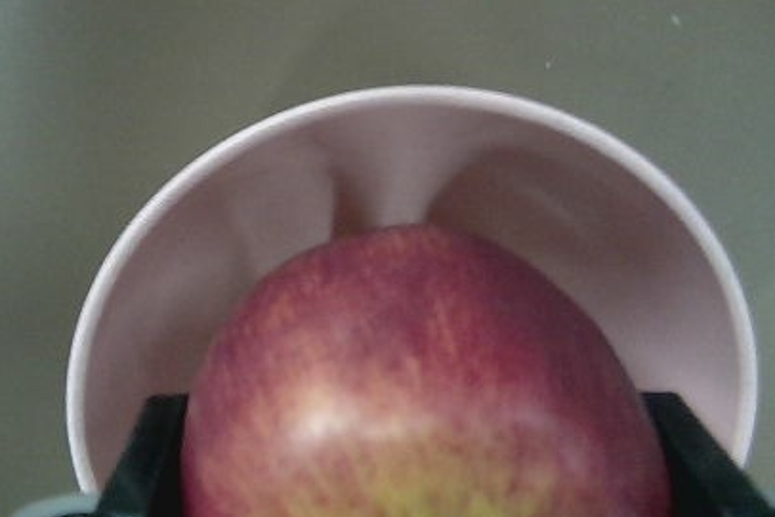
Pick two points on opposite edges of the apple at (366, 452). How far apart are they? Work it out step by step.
Physical size ≈ 6.6 cm
Edge pixels: (182, 452), (661, 452)
Size in pixels = 661 - 182 = 479 px
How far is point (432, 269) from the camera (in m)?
0.127
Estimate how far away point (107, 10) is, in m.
0.187
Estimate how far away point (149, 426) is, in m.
0.136
